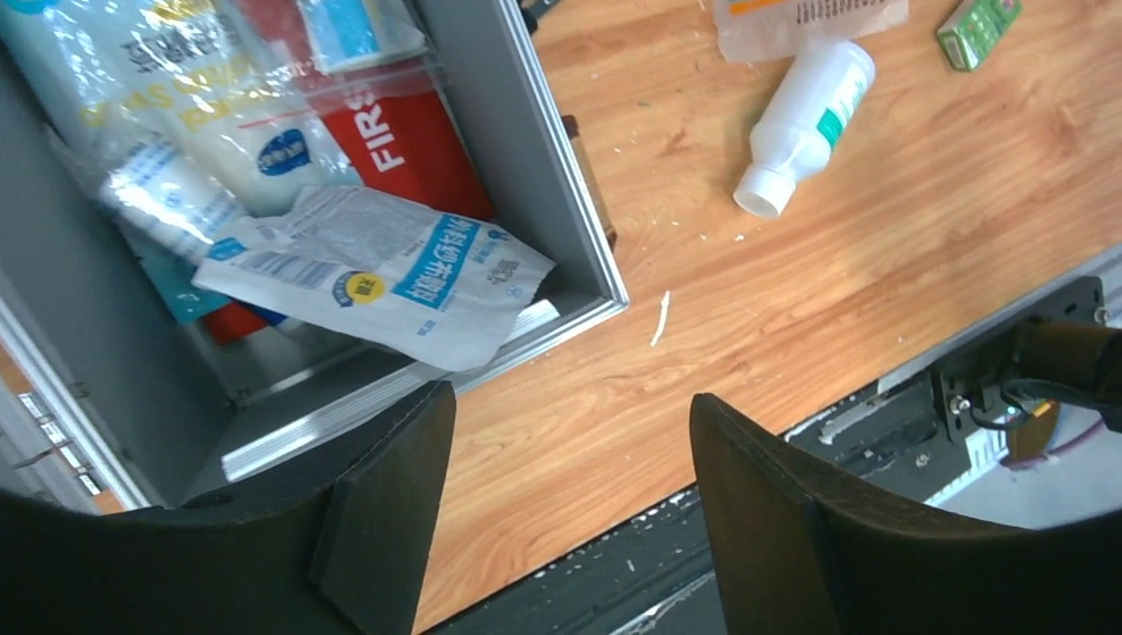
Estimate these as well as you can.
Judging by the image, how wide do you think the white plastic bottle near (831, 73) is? Approximately 42 mm.
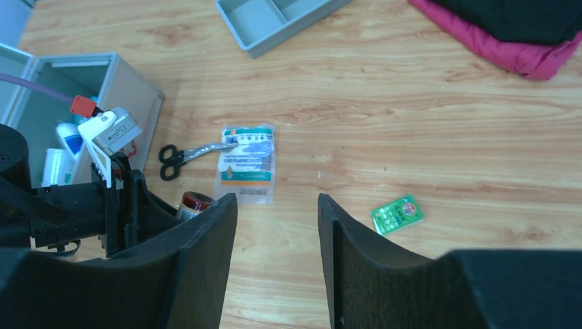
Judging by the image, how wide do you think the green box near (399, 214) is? Approximately 33 mm.
